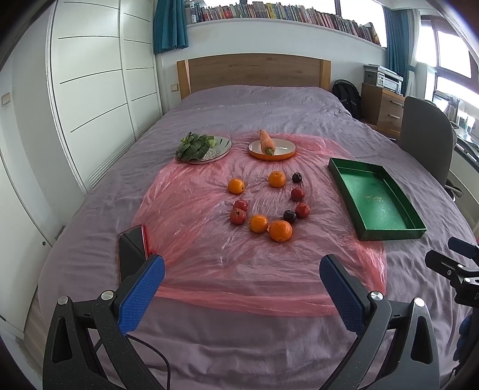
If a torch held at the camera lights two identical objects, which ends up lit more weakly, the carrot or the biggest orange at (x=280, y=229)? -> the carrot
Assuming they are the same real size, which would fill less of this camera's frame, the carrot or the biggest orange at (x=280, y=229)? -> the carrot
